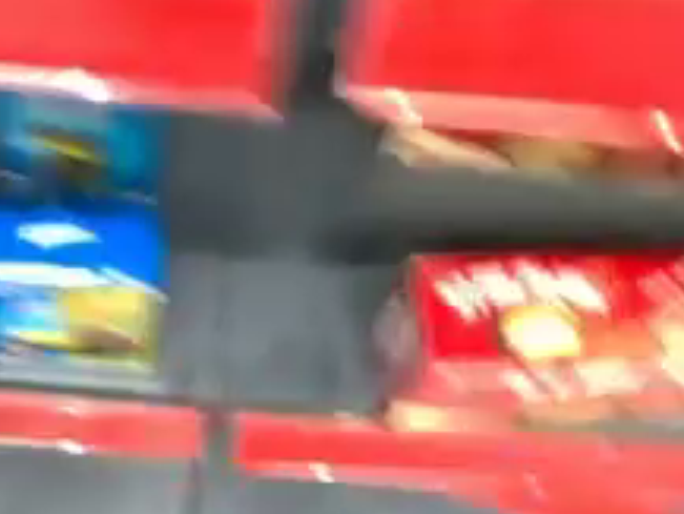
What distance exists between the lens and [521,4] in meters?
0.247

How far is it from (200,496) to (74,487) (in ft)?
0.396

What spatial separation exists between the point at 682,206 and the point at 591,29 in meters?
0.492

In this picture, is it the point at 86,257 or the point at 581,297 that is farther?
the point at 581,297

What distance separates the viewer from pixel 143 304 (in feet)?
1.698

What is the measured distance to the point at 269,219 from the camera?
66.8 cm

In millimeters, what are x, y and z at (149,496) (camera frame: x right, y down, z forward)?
(-184, 228, 969)

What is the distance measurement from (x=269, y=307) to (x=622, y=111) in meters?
0.393

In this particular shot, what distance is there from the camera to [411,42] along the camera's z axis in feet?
0.816

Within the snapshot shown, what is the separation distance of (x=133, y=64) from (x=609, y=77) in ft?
0.387

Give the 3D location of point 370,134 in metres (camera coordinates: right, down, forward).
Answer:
(0.017, -0.082, 0.701)

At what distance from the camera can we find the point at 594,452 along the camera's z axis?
656 mm

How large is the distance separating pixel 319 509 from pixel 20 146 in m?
0.546

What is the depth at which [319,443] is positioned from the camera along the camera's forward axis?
625 mm

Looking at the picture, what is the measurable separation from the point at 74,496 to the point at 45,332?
46.1 centimetres

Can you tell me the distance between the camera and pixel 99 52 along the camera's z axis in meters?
0.238

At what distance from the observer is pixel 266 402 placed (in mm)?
622

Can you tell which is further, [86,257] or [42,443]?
[42,443]

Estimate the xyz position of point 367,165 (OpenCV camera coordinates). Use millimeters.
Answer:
(15, -61, 695)

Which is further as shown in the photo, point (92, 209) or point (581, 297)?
point (581, 297)

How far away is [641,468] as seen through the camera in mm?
660
